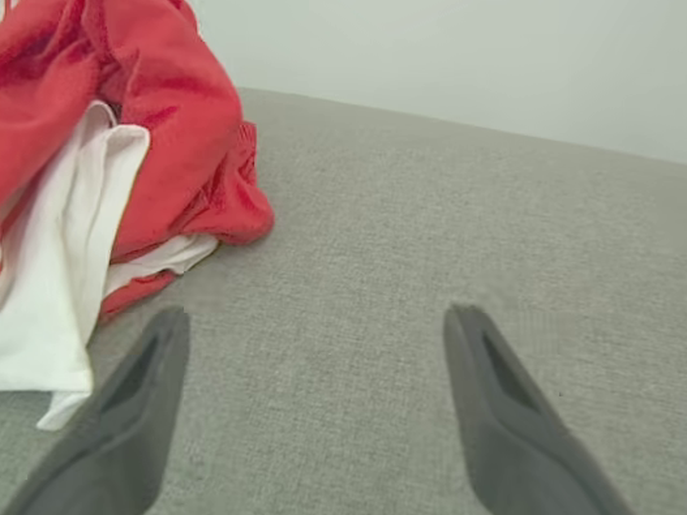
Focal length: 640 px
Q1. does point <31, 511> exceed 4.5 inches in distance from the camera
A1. no

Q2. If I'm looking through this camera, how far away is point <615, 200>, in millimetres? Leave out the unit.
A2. 390

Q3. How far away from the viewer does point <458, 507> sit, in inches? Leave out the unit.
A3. 8.0

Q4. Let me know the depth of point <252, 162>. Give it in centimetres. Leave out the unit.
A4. 35.0

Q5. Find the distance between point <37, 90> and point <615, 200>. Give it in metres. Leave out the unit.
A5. 0.323

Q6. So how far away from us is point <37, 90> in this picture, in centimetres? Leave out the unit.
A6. 26.1

